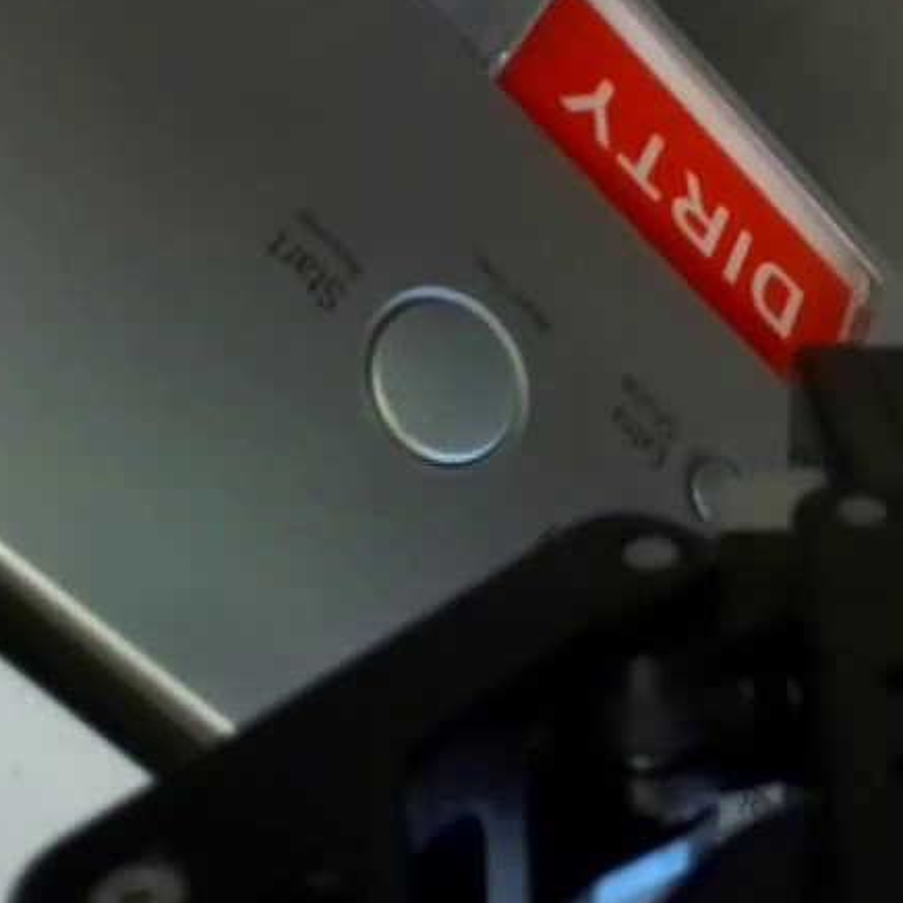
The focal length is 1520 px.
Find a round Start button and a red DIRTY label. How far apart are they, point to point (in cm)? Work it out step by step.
Round Start button: at (444, 375), depth: about 18.4 cm
Red DIRTY label: at (690, 177), depth: about 24.5 cm
Gap in the image plane: about 4.3 cm
Depth gap = 24.5 - 18.4 = 6.1 cm
Straight-line distance = sqrt(gap in the image plane^2 + depth gap^2) = sqrt(4.3^2 + 6.1^2) = 7.5 cm
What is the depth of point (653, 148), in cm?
24.1
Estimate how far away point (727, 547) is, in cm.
13.1
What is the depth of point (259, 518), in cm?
16.4
